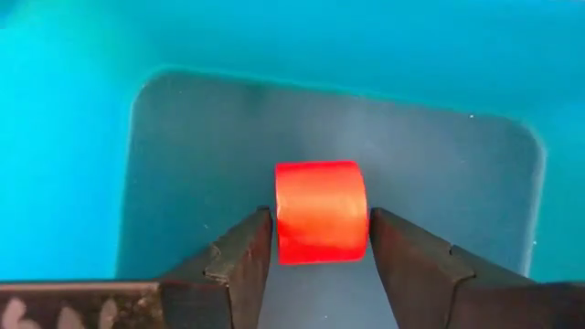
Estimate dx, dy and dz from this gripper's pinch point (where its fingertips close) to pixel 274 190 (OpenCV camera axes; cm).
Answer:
(-1.8, -1.0, 0.7)

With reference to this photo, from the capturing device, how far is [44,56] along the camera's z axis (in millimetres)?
73

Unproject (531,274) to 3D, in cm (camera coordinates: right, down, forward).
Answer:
(9.7, 4.4, 12.0)

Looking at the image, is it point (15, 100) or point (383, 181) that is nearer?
point (15, 100)

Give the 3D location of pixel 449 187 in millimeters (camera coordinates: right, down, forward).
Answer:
(63, 8, 120)

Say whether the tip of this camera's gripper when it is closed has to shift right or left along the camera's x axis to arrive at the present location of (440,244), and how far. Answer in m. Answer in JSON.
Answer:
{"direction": "right", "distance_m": 0.026}

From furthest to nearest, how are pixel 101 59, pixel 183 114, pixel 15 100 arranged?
pixel 183 114 → pixel 101 59 → pixel 15 100

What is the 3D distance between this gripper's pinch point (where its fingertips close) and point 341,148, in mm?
29

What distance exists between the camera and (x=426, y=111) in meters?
0.118

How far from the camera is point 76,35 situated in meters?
0.078

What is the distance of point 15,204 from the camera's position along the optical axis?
73 millimetres

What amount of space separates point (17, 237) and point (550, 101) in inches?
6.58

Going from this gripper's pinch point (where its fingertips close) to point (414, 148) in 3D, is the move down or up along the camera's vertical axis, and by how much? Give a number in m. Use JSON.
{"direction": "up", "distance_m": 0.027}

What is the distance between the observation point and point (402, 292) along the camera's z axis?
0.264ft

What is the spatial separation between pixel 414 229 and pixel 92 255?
107 mm

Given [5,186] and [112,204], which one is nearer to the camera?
[5,186]

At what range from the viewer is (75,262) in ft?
0.310

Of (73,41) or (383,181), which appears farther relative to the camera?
(383,181)

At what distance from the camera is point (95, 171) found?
0.325 feet

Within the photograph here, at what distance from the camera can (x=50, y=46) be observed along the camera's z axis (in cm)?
7.4

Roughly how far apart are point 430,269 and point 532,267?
0.087 metres

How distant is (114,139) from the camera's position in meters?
0.106

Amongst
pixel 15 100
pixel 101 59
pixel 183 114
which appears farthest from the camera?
pixel 183 114

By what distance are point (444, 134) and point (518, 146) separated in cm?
3.2

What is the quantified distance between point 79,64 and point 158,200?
53 mm

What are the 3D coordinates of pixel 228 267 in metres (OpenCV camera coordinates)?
(-0.014, 0.021, 0.063)

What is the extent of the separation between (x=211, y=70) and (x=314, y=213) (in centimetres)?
6.6
